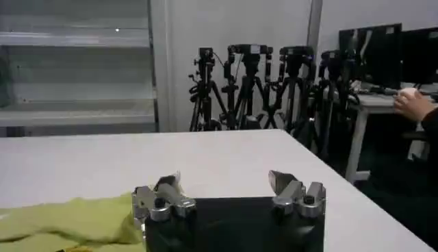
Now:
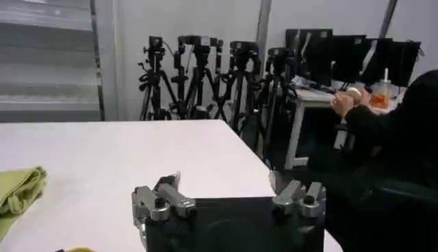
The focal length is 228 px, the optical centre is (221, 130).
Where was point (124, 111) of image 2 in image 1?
[177, 123]
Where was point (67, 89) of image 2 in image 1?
[125, 103]
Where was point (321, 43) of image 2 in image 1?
[386, 41]
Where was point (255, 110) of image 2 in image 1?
[311, 119]
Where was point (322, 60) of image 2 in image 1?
[387, 60]
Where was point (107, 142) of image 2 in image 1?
[167, 153]
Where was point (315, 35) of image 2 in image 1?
[379, 32]
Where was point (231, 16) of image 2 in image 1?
[279, 22]
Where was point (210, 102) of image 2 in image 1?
[260, 112]
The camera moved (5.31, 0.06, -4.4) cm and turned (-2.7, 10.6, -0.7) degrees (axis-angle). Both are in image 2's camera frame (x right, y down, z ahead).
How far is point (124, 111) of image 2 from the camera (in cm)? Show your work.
Match in image 1: (177, 123)
Lens distortion: small
Corrected for the turn = (177, 123) rotated by (2.7, -10.6, 0.7) degrees = (131, 111)
Parallax in x = 131 - 124 = 7 px, too small to triangulate
Estimated depth: about 168.2 cm
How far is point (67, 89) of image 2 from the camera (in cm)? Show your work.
Match in image 1: (125, 103)
Lens distortion: small
Corrected for the turn = (125, 103) rotated by (2.7, -10.6, 0.7) degrees = (70, 87)
Parallax in x = 70 - 67 = 3 px, too small to triangulate
Estimated depth: about 126.6 cm
